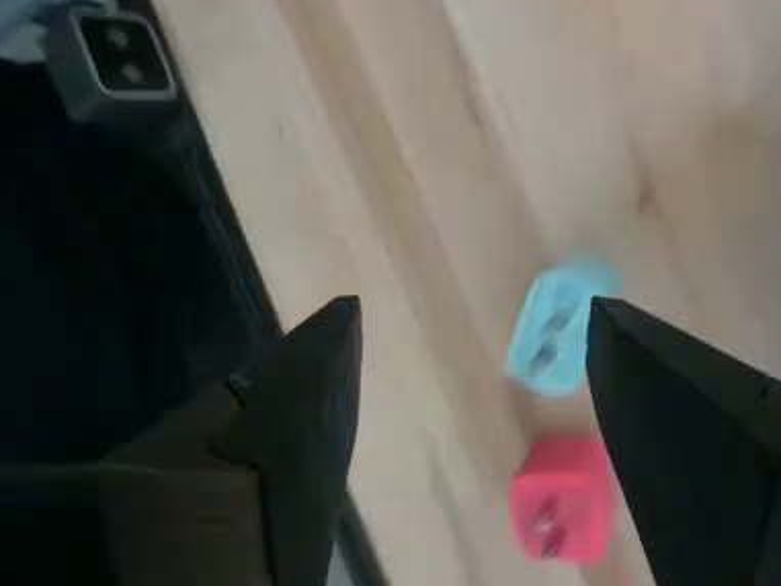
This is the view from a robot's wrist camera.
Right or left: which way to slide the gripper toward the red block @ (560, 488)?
Right, I think.
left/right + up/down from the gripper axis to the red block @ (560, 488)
Move the gripper 0.041 m to the right and 0.131 m down.
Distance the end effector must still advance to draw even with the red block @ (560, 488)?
Something like 0.104 m.
